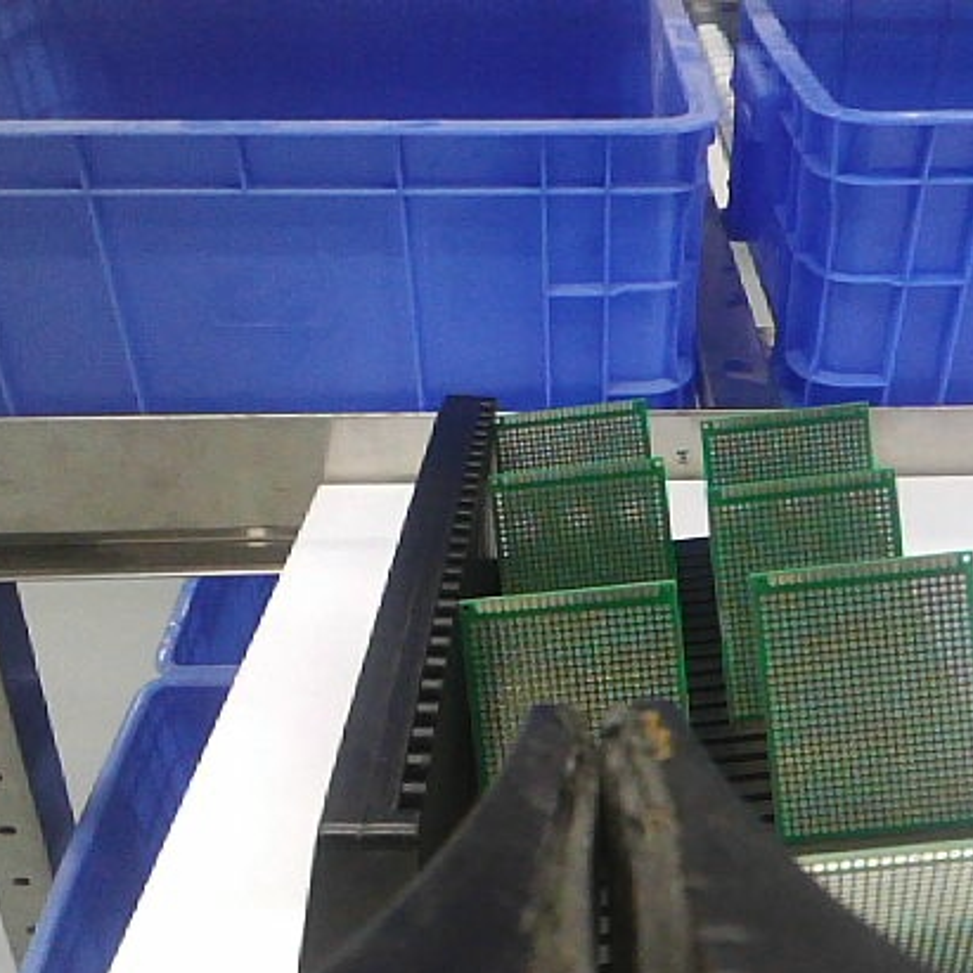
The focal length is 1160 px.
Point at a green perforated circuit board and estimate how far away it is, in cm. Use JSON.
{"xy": [870, 645], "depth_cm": 31.8}
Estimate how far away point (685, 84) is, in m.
0.559
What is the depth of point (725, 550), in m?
0.366
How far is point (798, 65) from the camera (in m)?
0.580
